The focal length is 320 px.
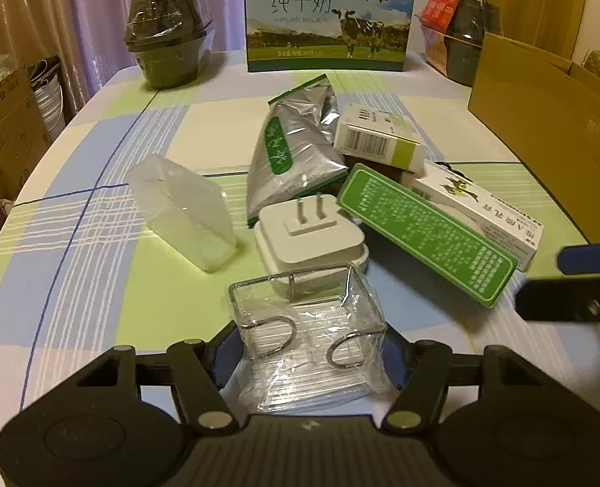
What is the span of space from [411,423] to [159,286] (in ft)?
0.624

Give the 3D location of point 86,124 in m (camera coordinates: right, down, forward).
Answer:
(-0.319, -0.178, 0.381)

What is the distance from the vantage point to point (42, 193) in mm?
278

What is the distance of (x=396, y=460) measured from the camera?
0.047 m

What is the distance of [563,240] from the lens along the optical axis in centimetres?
23.5

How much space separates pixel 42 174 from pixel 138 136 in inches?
5.52

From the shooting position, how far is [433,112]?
39.4 cm

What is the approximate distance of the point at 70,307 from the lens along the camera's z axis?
0.617 feet

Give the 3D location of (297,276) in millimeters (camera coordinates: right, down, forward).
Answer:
(-1, 18, 174)

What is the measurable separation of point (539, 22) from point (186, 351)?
106.1cm

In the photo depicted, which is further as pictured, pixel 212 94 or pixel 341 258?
pixel 212 94

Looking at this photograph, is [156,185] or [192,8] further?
[192,8]

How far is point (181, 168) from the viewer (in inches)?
8.05

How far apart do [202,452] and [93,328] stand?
0.581 ft

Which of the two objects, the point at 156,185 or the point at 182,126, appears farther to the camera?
the point at 182,126

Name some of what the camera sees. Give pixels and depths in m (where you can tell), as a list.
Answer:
- white-and-green box (377, 139): 0.233 m
- clear plastic case (182, 212)
- white plug adapter (312, 238): 0.195 m
- open cardboard box (554, 126): 0.252 m
- green box (425, 230): 0.172 m
- milk carton (329, 22): 0.429 m

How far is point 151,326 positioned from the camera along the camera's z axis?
0.600 ft

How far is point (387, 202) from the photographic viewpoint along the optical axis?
18.6cm
